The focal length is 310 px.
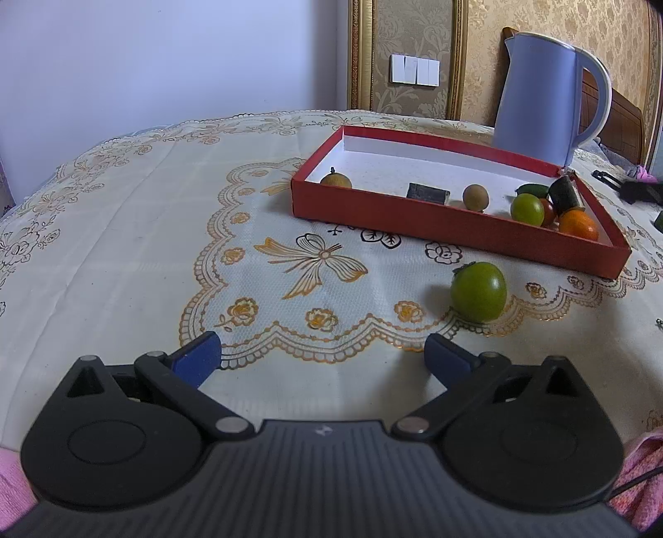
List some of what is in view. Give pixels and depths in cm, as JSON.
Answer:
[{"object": "green fruit", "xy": [526, 209], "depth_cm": 22.8}, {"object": "green tomato", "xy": [479, 291], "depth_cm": 15.2}, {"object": "blue kettle", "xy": [546, 91], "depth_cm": 32.1}, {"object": "red box", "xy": [456, 231], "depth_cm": 21.4}]

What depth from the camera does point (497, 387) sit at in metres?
0.076

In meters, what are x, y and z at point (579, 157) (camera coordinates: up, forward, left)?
(0.255, 0.527, -0.624)

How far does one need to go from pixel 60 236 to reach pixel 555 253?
46.7cm

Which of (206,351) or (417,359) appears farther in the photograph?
(417,359)

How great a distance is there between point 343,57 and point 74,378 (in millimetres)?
918

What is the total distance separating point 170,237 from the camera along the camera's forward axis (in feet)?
0.761

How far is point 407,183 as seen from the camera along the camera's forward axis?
0.994 ft

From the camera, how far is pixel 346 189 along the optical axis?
8.68 inches

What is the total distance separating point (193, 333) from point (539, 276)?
0.243 m

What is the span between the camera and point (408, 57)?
742 millimetres

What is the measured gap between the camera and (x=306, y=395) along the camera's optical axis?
131mm

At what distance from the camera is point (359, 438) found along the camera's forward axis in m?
0.057

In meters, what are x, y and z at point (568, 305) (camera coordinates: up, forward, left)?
(-0.032, 0.171, -0.178)

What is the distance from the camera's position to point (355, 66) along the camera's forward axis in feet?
2.380

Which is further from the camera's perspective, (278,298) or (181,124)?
(181,124)

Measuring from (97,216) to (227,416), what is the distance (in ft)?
1.029

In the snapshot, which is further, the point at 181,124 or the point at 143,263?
the point at 181,124
